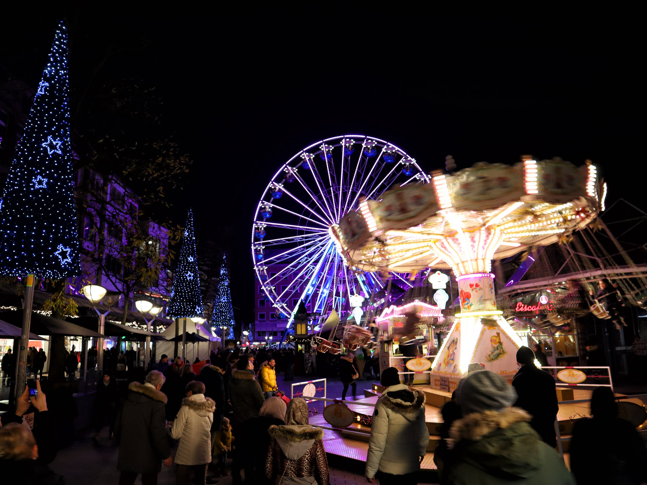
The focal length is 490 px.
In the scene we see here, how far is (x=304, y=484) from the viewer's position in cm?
410

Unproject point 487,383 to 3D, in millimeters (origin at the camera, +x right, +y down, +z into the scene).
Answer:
(774, 665, 2321)

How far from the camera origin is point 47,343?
2872cm

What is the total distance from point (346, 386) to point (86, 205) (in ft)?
31.1

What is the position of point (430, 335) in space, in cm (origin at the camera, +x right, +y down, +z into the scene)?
(600, 521, 2753)

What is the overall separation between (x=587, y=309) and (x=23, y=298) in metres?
22.3

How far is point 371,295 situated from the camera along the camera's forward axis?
3211cm

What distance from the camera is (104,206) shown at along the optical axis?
1351 centimetres

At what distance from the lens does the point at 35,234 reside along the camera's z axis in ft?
33.2

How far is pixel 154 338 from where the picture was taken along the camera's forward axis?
25062 mm

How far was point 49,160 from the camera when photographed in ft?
34.4

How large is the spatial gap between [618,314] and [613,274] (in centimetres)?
201

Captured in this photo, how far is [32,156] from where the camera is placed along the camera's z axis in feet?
34.0

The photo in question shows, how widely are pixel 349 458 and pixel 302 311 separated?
90.0 ft

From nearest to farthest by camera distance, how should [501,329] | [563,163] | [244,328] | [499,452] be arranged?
[499,452], [563,163], [501,329], [244,328]

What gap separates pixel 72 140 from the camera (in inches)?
499

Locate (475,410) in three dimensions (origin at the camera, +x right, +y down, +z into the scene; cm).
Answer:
(70, 77, 227)

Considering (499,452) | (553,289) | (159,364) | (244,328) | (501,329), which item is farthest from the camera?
(244,328)

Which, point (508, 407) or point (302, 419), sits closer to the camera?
point (508, 407)

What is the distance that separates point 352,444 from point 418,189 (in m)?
5.63

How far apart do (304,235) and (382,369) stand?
7.08 meters

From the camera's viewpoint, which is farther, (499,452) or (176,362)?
(176,362)
